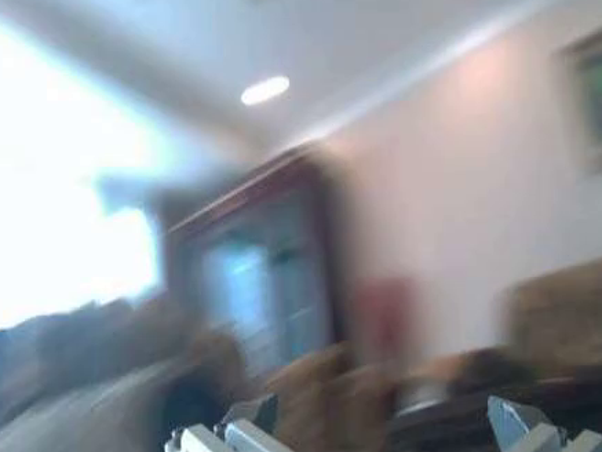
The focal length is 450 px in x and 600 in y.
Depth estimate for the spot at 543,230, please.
Maybe 257.7 cm.
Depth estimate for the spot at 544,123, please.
Maybe 267.6 cm.
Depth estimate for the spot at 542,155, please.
Maybe 265.7 cm.
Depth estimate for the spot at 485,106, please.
Maybe 293.3 cm.
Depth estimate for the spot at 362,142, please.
Maybe 334.2 cm.
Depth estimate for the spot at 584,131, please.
Maybe 250.5 cm.
